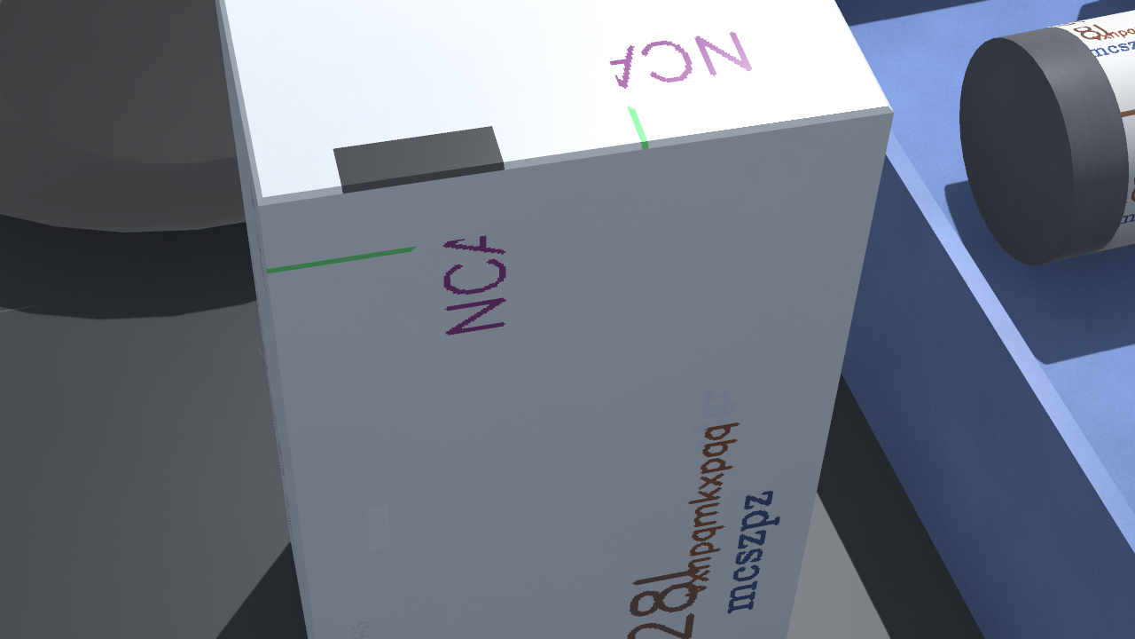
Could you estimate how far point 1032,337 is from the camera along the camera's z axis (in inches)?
19.12

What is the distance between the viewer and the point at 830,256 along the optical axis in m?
0.306

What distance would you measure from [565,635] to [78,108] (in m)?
0.244

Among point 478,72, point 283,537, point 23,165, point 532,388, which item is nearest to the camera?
point 478,72

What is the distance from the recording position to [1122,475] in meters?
0.456

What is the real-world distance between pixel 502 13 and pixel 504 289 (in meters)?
0.043

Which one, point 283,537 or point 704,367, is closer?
point 704,367

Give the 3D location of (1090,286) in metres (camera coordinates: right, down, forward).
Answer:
(0.137, -0.009, 0.498)

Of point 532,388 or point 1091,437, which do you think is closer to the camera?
point 532,388

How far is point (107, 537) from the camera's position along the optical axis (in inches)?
17.33

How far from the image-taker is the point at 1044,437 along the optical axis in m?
0.378

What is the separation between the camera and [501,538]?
1.119ft

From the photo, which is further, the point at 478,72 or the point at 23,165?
the point at 23,165

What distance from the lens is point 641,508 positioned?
34.5 cm

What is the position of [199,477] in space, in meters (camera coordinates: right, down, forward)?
(-0.088, 0.037, 0.453)

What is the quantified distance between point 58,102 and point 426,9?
26.7cm

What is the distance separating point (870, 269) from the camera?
447 mm

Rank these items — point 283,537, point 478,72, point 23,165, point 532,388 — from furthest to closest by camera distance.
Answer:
point 23,165, point 283,537, point 532,388, point 478,72

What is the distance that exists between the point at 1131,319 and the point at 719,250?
22.8cm

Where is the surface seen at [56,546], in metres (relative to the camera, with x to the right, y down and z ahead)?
(-0.118, 0.052, 0.438)

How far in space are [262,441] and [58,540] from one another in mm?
53

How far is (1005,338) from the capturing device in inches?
15.28

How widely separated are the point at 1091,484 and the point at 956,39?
0.761 feet
